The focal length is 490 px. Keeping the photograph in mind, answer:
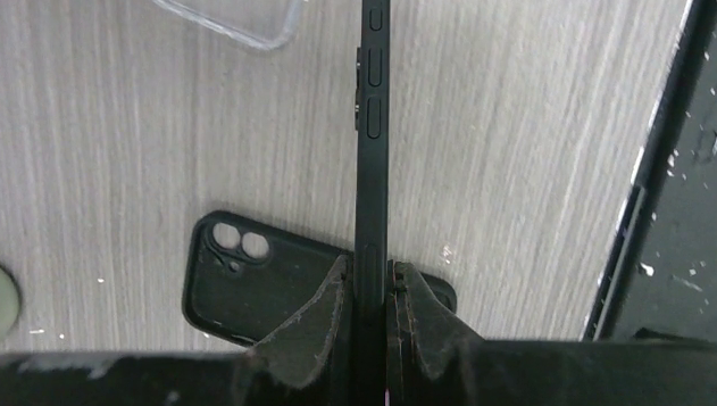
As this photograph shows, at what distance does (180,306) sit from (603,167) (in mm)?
253

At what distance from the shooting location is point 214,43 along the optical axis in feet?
0.831

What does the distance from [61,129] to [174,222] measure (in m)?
0.080

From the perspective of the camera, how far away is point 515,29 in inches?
8.82

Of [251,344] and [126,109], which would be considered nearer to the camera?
[126,109]

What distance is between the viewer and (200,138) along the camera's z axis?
0.270 meters

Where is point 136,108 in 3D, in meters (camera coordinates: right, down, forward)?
(-0.119, -0.051, 0.272)

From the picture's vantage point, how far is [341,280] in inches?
4.68

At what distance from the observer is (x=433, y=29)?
231 mm

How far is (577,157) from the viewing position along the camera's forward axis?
23.6 centimetres

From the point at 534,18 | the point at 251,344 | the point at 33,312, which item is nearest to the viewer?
the point at 534,18

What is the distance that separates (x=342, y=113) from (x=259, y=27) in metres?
0.058

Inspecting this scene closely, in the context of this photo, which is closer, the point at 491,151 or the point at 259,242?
the point at 491,151

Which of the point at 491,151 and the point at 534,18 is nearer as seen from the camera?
the point at 534,18

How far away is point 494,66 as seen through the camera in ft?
0.756

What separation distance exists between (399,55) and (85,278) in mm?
234

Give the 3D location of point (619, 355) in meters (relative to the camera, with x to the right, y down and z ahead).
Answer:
(0.019, 0.011, 0.033)

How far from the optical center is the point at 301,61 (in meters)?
0.247

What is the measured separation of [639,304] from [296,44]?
8.77 inches

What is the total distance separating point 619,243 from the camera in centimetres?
24.5

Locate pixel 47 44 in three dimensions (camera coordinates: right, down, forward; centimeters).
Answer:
(-16.6, -8.4, 27.1)

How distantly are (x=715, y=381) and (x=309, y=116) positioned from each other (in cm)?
23.5

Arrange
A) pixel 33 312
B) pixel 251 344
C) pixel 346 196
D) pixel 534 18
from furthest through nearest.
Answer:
pixel 33 312 → pixel 251 344 → pixel 346 196 → pixel 534 18
